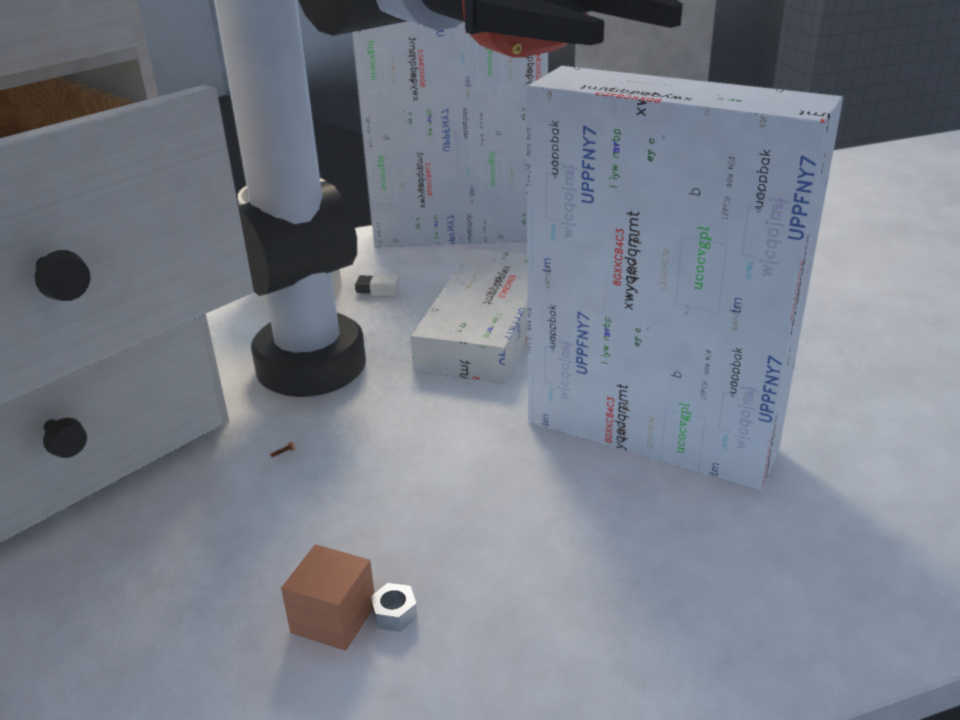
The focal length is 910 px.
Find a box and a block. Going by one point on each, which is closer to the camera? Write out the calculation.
Box: at (671, 261), depth: about 61.2 cm
Block: at (329, 596), depth: about 54.0 cm
Comparison: 54.0 < 61.2
Closer to the camera: block
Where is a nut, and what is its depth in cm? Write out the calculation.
Position in the image: (396, 615)
Edge pixels: (394, 584), (394, 630)
Span in pixels = 630 - 584 = 46 px
True span: about 2.9 cm
Distance = focal length * true span / span in pixels = 910 * 2.9 / 46 = 57.4 cm
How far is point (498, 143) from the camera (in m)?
0.979
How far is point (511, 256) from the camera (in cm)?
92.6
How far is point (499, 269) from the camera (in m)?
0.902
